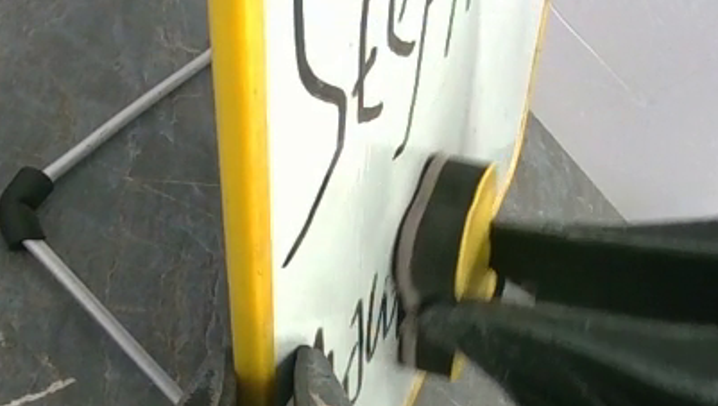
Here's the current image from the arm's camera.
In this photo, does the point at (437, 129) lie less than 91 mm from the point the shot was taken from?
no

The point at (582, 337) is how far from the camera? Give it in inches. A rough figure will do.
Depth: 7 in.

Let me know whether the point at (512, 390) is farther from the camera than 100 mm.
yes

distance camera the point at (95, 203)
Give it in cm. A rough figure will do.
Its depth is about 24 cm.

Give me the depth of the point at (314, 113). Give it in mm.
Close to 125 mm.

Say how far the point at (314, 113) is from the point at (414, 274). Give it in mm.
Close to 87 mm.

